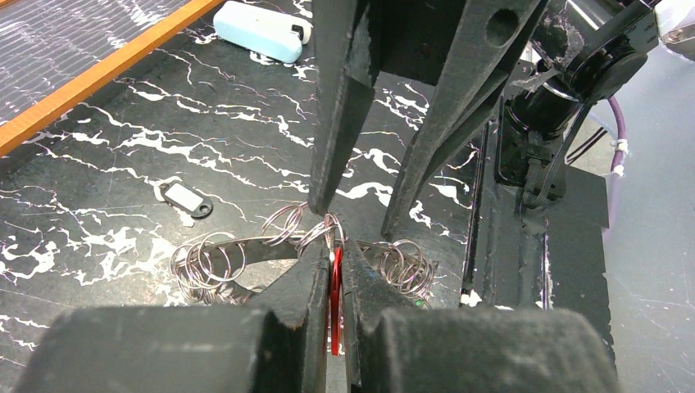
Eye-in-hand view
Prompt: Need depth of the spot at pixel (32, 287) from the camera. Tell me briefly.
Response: Close to 256 millimetres.

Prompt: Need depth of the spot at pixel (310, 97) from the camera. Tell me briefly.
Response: Close to 383 millimetres.

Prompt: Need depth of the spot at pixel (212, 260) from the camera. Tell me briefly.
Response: Close to 304 millimetres.

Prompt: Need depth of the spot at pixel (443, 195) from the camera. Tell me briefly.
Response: Close to 337 millimetres.

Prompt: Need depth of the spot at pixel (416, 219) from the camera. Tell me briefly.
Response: Close to 321 millimetres.

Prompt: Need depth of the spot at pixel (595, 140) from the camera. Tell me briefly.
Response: Close to 400 millimetres.

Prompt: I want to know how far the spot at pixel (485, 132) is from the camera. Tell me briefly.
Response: 387 millimetres from the camera.

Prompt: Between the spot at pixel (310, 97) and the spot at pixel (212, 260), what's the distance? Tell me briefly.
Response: Estimated: 197 millimetres.

